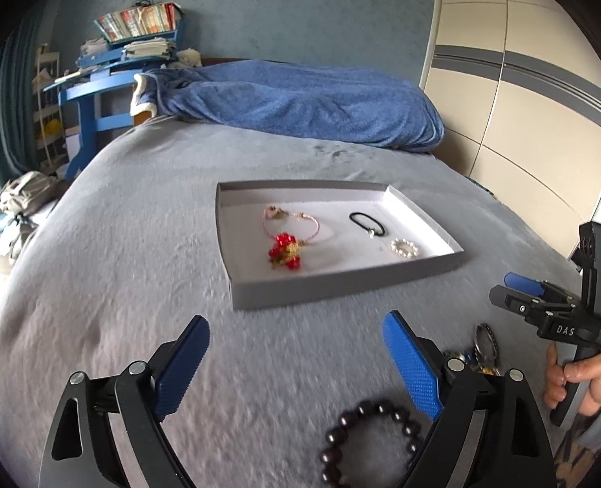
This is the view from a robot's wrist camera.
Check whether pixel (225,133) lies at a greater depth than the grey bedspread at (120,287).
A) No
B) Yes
B
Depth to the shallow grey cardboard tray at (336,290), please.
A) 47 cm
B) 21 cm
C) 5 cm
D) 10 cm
B
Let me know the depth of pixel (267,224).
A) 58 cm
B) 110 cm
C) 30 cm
C
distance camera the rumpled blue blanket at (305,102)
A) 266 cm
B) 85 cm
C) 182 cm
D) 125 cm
B
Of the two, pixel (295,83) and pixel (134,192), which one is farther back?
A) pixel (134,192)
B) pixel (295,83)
B
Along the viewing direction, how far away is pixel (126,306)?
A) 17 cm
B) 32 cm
A
